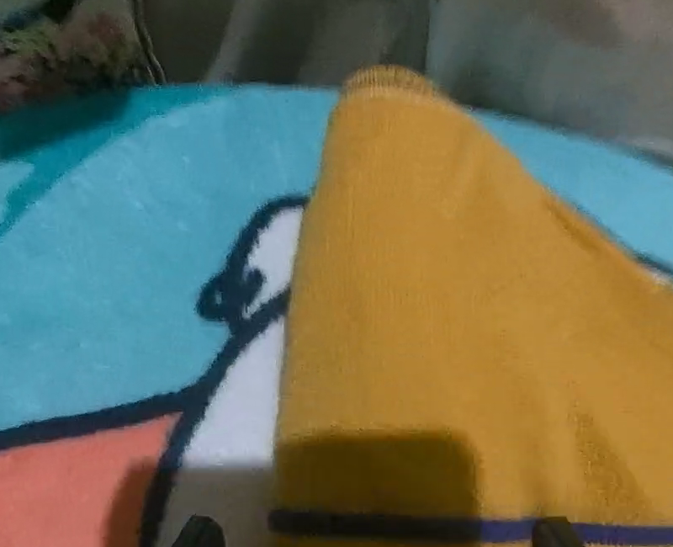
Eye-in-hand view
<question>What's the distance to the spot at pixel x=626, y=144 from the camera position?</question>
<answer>0.245 m.</answer>
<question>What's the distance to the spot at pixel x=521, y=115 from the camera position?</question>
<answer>0.256 m.</answer>
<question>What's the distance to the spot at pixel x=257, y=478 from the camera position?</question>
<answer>0.148 m.</answer>
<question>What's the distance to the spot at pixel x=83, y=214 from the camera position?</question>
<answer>0.196 m.</answer>
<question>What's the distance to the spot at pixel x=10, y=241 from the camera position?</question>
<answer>0.188 m.</answer>
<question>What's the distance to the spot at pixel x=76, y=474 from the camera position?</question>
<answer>0.144 m.</answer>
